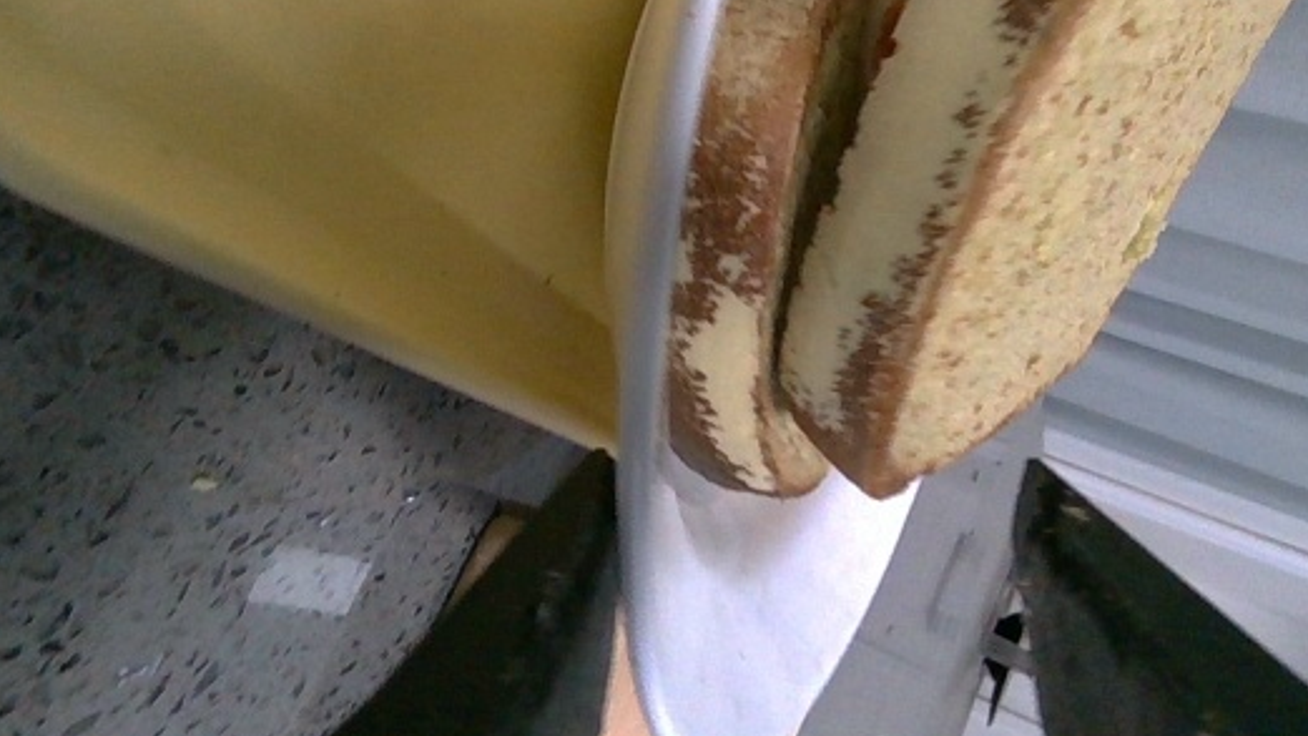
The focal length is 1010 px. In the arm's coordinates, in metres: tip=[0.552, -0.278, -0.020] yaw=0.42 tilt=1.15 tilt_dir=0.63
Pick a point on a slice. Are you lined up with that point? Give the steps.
Slice: pixel (1093, 13)
Going straight down, the gripper lands at: (481, 409)
Offset right in the image ≈ 0.022 m
Offset up in the image ≈ 0.046 m
Image right, in the arm's axes = (cos(yaw), sin(yaw)) = (cos(0.42), sin(0.42)) = (0.913, 0.408)
Image up, in the arm's axes = (-sin(yaw), cos(yaw)) = (-0.408, 0.913)
Move = offset right × image right + offset up × image up = 0.022 × (0.913, 0.408) + 0.046 × (-0.408, 0.913) = (0.001, 0.051) m
New position = tip + move = (0.552, -0.278) + (0.001, 0.051) = (0.553, -0.227) m
Length of the move = √(0.001² + 0.051²) = 0.051 m
Lined up (within 0.02 m)? 0.051 ≥ 0.02, so no
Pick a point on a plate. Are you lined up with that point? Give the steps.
Plate: pixel (751, 591)
Going straight down, the gripper lands at: (481, 409)
Offset right in the image ≈ 0.051 m
Offset up in the image ≈ -0.052 m
Image right, in the arm's axes = (cos(yaw), sin(yaw)) = (cos(0.42), sin(0.42)) = (0.913, 0.408)
Image up, in the arm's axes = (-sin(yaw), cos(yaw)) = (-0.408, 0.913)
Move = offset right × image right + offset up × image up = 0.051 × (0.913, 0.408) + (-0.052) × (-0.408, 0.913) = (0.068, -0.027) m
New position = tip + move = (0.552, -0.278) + (0.068, -0.027) = (0.620, -0.305) m
Length of the move = √(0.068² + (-0.027)²) = 0.073 m
Lined up (within 0.02 m)? 0.073 ≥ 0.02, so no
